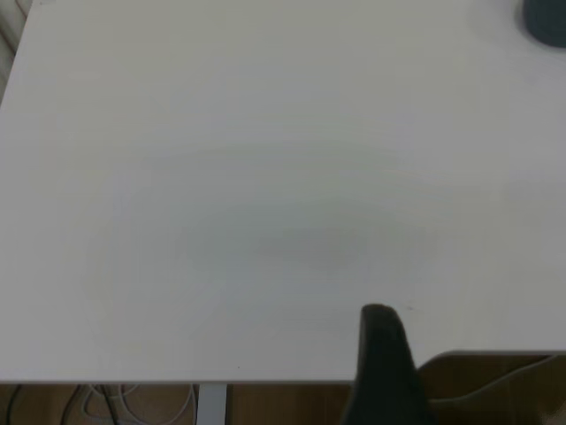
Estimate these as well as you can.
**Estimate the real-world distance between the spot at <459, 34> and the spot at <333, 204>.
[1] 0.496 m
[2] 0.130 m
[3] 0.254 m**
[3] 0.254 m

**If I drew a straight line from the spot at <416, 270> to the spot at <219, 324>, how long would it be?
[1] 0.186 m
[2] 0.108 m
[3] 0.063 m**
[1] 0.186 m

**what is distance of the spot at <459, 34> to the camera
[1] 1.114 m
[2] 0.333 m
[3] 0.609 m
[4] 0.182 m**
[3] 0.609 m

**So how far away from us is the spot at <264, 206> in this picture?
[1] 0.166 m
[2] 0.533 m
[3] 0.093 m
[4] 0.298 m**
[2] 0.533 m

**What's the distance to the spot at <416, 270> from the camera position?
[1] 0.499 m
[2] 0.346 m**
[1] 0.499 m

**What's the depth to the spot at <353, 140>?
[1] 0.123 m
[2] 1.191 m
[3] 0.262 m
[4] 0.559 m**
[4] 0.559 m

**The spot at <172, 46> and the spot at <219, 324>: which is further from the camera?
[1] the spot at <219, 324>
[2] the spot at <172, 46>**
[2] the spot at <172, 46>

